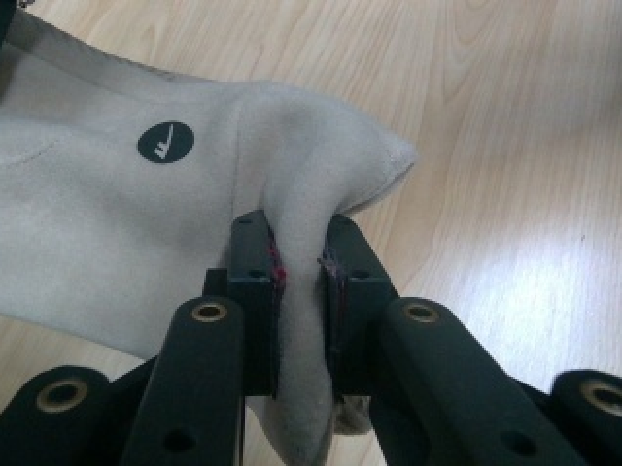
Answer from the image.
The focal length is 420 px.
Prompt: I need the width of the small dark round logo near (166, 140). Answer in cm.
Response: 1.8 centimeters.

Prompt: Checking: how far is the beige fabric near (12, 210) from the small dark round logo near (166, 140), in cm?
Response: 4.9 centimeters.

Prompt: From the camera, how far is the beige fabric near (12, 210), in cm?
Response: 12.1 centimeters.

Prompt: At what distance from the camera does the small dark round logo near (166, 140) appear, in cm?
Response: 13.2 centimeters.

